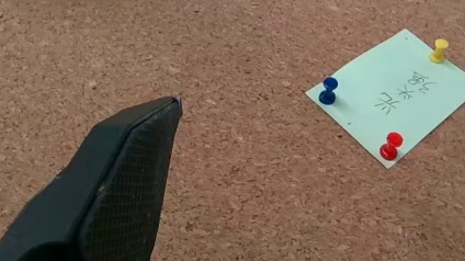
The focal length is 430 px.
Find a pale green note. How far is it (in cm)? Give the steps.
Location: (395, 95)
Opposite edges: (363, 54), (431, 131)
Apparent size = sqrt((431 - 363)^2 + (131 - 54)^2) = 103 px
True size: about 5.1 cm
Distance = focal length * true size / apparent size = 430 * 5.1 / 103 = 21.3 cm
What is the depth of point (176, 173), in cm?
16.4
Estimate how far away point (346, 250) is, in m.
0.152
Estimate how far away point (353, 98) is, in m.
0.198
